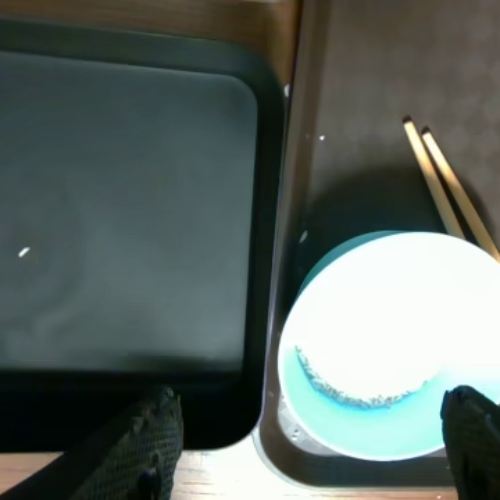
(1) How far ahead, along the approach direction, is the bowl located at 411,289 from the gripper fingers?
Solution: Close to 14.3 centimetres.
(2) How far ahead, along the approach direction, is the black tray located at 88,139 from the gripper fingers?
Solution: Close to 13.8 centimetres.
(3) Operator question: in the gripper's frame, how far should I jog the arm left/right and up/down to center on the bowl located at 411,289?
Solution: Move 5.7 centimetres to the right and 5.6 centimetres down.
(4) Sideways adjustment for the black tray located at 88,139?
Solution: About 10.2 centimetres to the left, I think.
